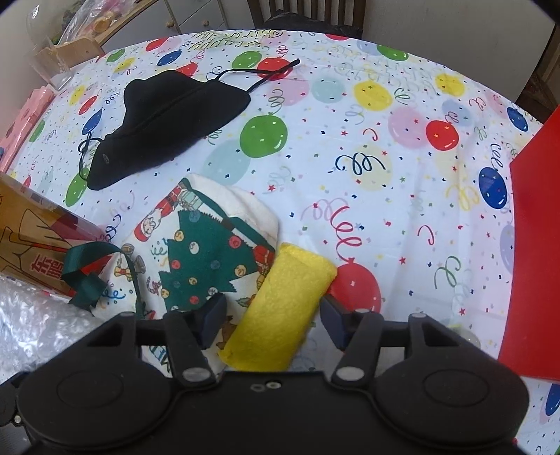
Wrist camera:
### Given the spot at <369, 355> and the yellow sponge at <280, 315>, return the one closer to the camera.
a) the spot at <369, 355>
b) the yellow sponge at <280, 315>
a

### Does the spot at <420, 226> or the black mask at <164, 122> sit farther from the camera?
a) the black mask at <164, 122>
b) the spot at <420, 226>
a

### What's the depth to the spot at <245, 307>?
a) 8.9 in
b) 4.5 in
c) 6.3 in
c

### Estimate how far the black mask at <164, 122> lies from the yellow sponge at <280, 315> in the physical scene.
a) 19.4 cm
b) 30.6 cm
a

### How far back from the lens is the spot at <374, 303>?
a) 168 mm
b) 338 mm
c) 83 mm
a

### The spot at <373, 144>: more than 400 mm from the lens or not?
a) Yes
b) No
b

